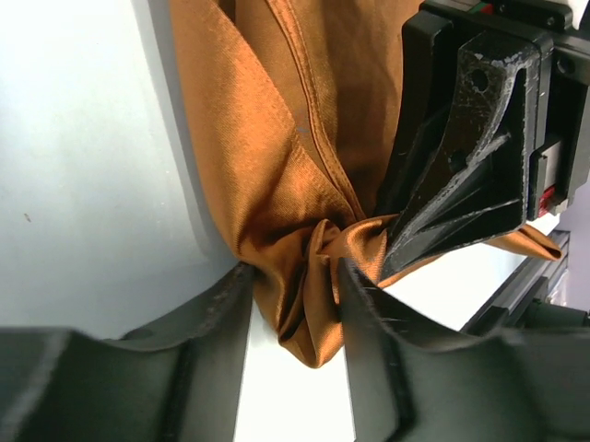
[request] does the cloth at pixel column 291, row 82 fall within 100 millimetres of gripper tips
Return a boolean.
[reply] True
